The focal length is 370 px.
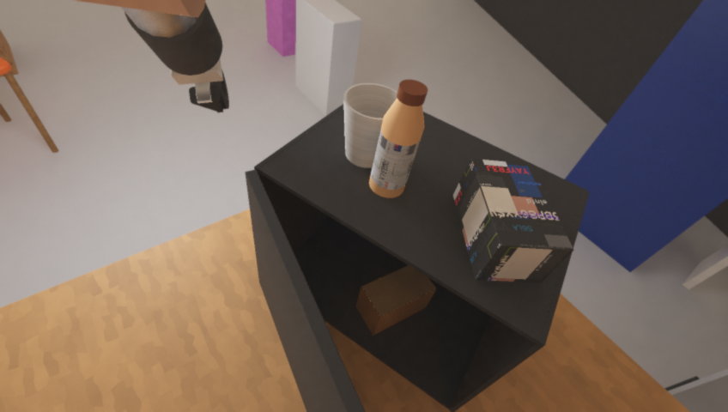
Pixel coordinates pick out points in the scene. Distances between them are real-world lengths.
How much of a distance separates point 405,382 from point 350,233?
0.992 feet

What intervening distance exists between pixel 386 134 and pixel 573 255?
6.084ft

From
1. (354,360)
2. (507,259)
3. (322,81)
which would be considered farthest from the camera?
(322,81)

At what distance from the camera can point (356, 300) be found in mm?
667

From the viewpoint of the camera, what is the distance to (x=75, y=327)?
0.573m

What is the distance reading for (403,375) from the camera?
23.37 inches

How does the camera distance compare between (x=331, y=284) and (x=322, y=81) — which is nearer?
(x=331, y=284)

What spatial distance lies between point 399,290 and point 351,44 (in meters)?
1.827

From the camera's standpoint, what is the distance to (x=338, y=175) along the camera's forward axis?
480mm

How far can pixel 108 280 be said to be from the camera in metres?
0.631

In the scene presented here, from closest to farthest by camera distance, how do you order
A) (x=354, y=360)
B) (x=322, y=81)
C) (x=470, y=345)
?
(x=354, y=360)
(x=470, y=345)
(x=322, y=81)

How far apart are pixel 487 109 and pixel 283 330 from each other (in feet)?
8.443

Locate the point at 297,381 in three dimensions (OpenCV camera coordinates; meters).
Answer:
(-0.099, 0.260, 0.544)

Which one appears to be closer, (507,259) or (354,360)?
(507,259)

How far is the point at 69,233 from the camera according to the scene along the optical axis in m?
1.553

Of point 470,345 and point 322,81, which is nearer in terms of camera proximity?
point 470,345

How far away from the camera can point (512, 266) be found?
0.385 meters

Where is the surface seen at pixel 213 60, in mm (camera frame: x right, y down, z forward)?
(-168, -163, 411)

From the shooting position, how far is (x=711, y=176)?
146.4 cm

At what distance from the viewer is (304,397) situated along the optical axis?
0.522m

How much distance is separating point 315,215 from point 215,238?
202 millimetres

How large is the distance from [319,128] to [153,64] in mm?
2491

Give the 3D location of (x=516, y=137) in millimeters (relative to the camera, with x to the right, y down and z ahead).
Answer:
(1047, -469, 2525)
